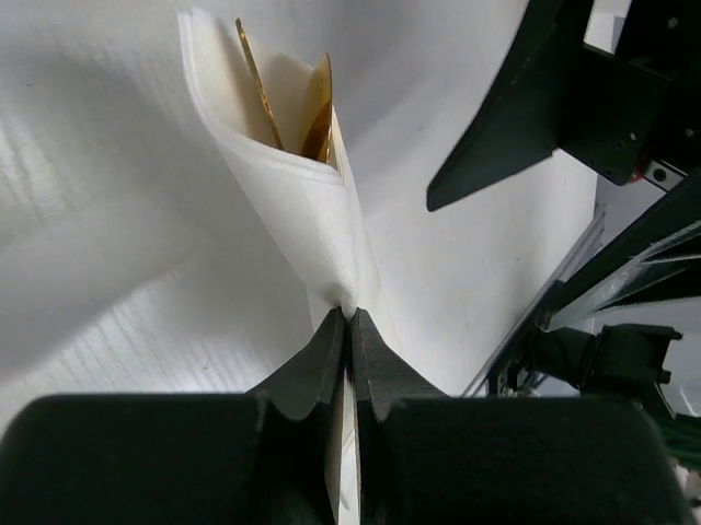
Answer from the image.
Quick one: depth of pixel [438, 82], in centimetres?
The camera is 26.7 cm from pixel [438, 82].
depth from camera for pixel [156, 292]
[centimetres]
I'd say 16.1 cm.
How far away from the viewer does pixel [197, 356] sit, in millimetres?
Estimated at 181 mm.
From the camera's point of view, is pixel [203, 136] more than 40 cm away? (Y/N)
N
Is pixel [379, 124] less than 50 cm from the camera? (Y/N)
Y
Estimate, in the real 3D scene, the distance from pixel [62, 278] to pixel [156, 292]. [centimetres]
Straight line: 3.1 cm.
